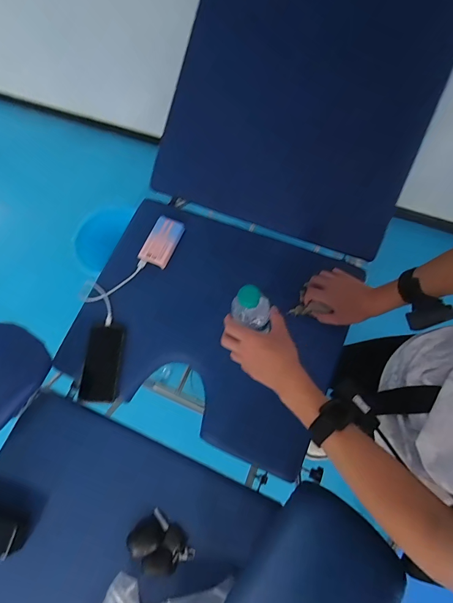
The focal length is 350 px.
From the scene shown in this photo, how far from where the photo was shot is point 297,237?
2.604ft

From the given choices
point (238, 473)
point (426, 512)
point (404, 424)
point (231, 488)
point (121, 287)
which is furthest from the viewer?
point (238, 473)

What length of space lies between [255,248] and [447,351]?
42.9 centimetres

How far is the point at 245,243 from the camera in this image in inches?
31.13

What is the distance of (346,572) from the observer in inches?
19.77

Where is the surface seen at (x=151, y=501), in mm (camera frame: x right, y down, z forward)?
(-137, 366, 642)

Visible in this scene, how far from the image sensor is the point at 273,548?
0.54 m

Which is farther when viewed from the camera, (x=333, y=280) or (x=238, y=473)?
(x=238, y=473)

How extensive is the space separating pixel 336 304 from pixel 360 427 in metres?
0.27

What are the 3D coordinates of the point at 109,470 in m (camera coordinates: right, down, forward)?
(-0.222, 0.320, 0.664)

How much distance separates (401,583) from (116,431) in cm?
51.1

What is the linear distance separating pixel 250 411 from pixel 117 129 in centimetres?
187.4

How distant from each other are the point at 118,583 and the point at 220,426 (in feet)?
0.97

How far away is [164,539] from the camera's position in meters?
0.62

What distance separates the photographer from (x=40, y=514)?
65.7 centimetres

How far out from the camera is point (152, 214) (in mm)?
805

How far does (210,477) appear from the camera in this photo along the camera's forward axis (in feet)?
2.12

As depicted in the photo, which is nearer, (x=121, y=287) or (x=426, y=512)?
(x=426, y=512)

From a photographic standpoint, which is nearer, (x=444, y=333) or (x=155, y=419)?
(x=444, y=333)

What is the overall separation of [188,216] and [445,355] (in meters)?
0.58

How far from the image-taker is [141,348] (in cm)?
77.5

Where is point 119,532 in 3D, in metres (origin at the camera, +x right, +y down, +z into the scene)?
(-0.196, 0.422, 0.639)

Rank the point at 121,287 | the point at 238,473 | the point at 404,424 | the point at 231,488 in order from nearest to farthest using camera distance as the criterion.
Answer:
the point at 404,424, the point at 231,488, the point at 121,287, the point at 238,473
